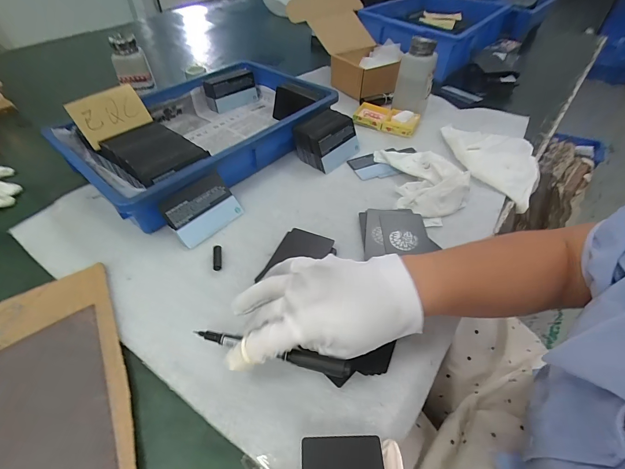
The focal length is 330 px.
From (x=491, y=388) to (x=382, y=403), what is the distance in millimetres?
202

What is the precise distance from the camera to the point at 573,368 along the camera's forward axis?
220 millimetres

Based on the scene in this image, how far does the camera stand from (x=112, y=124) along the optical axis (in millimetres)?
452

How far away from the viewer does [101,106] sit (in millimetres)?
436

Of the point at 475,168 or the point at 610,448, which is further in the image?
the point at 475,168

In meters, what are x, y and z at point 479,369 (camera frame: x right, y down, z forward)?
(0.211, 0.169, 0.411)

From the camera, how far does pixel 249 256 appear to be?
0.377 meters

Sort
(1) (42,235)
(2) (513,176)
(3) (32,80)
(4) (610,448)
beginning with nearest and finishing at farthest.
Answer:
(4) (610,448) < (1) (42,235) < (2) (513,176) < (3) (32,80)

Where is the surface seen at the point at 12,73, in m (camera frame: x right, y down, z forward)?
(-0.608, -0.326, 0.660)

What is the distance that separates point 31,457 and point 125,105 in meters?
0.410

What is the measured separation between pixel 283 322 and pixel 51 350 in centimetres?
22.4

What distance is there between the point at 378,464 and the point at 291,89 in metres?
0.522

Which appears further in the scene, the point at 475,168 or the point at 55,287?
the point at 475,168

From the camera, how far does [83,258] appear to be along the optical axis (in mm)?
373

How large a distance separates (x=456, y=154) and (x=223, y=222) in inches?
14.54

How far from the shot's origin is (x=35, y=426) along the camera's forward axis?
25.2 centimetres

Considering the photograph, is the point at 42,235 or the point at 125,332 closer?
the point at 125,332

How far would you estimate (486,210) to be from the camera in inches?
17.40

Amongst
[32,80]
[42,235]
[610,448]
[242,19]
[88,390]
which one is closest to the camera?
[610,448]

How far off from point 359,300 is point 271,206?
0.231 meters

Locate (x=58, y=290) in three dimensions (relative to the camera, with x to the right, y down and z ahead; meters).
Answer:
(-0.263, 0.058, 0.338)

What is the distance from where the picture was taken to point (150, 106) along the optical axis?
53.5 centimetres

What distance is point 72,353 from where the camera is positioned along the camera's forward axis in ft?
0.955
